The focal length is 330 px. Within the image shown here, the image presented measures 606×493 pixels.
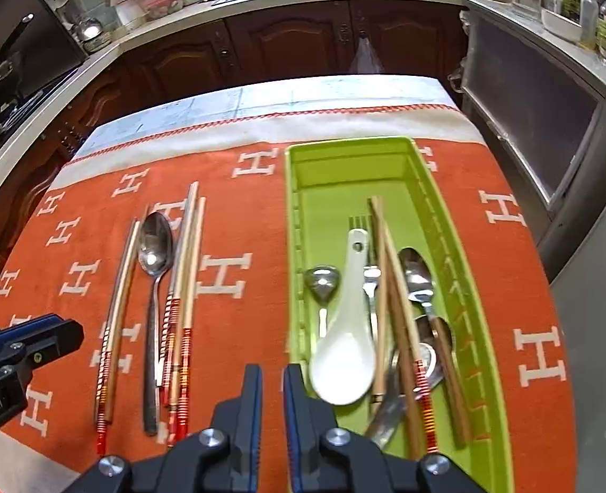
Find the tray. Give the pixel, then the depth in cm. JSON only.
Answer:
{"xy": [490, 433], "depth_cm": 14.0}

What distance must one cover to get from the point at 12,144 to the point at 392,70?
1.042m

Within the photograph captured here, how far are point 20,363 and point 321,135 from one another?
0.366m

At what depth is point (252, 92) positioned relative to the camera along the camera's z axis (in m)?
0.498

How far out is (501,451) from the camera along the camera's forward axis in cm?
12.3

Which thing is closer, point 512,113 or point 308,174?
point 308,174

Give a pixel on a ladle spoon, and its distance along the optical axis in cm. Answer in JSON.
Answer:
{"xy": [346, 337], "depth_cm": 20.5}

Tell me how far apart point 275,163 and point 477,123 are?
0.826m

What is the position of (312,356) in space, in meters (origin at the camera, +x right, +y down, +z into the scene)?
(0.007, 0.072, 0.207)

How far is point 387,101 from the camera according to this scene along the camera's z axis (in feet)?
1.391

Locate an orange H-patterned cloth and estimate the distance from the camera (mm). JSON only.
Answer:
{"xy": [248, 316], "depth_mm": 242}

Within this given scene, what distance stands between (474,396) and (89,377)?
0.299m

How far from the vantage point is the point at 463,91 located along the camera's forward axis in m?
0.882

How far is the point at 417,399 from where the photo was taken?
0.573 feet

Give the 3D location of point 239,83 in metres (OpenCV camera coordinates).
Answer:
(-0.189, -0.533, 0.949)

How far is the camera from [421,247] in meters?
0.260

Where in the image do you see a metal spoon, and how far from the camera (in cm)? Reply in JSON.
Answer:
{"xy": [155, 263], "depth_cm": 27.6}

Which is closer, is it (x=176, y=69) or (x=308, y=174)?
(x=308, y=174)

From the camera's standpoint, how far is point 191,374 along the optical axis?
217 millimetres

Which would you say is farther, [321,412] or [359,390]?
[359,390]

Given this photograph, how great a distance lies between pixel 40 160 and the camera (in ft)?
1.701
